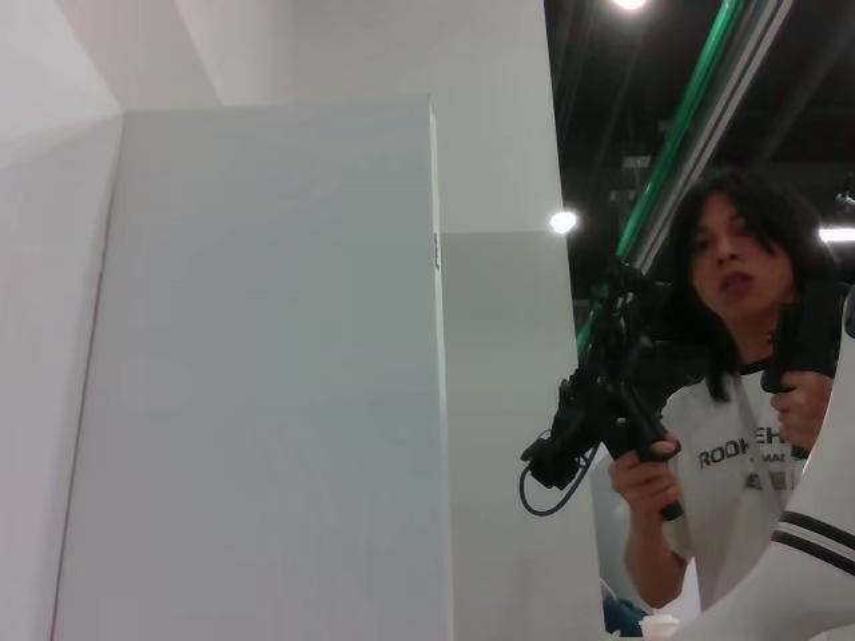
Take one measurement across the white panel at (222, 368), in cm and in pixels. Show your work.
True span ≈ 36.4 cm
Endpoints: (88, 368), (442, 368)
Span in the image = 442 − 88 = 354 px
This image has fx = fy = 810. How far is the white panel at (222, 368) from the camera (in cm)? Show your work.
Distance from the camera = focal length × true span ÷ span in the image = 810 × 36.4 ÷ 354 = 83.3 cm
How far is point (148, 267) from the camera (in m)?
0.88
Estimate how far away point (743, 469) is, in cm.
110.0
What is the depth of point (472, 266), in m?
1.88
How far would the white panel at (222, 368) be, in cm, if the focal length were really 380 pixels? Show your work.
Distance from the camera = focal length × true span ÷ span in the image = 380 × 36.4 ÷ 354 = 39.1 cm
